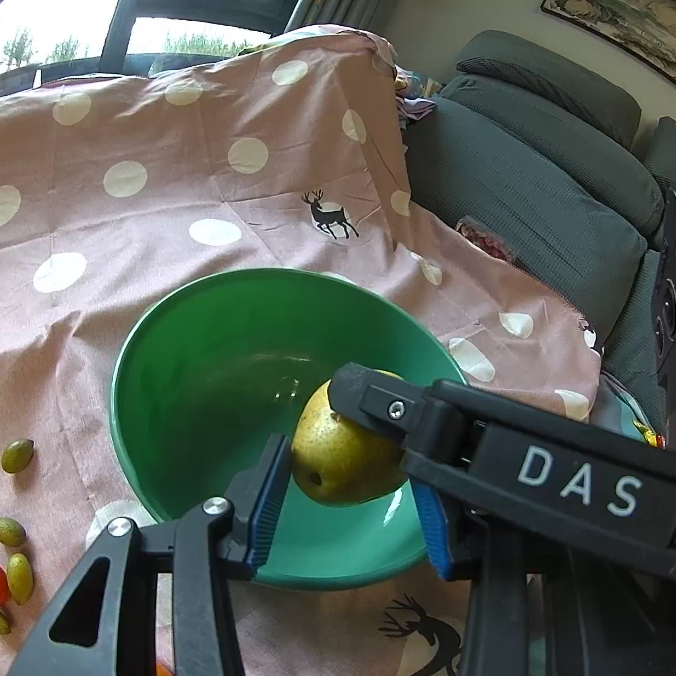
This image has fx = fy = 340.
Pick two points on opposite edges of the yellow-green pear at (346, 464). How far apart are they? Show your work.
Real size ≈ 4.1 cm
Edges: (298, 420), (380, 496)
Apparent size = sqrt((380 - 298)^2 + (496 - 420)^2) = 112 px
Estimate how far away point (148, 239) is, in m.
0.315
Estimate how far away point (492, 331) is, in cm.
46.8
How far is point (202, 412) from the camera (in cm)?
20.7
